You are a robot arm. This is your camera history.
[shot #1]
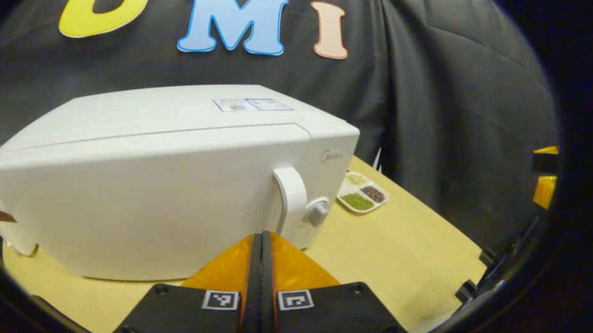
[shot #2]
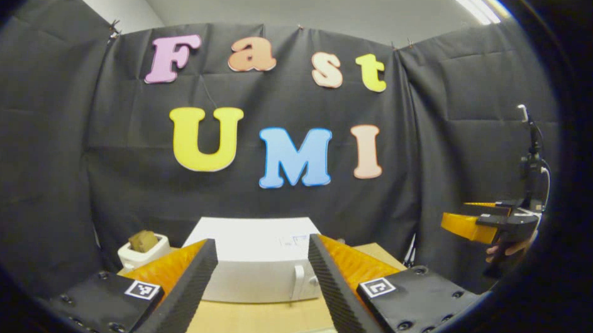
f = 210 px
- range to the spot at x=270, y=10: 192.1cm.
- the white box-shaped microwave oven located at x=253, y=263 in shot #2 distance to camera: 47.1cm.
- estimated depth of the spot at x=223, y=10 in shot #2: 183.6cm.
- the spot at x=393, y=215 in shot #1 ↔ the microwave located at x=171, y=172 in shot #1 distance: 52.1cm.
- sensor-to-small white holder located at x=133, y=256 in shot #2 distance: 42.9cm.
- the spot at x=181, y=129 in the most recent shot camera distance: 80.9cm.
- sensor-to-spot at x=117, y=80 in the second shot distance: 63.8cm.
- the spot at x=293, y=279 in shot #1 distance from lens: 8.8cm.
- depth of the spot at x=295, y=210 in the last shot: 101.5cm.
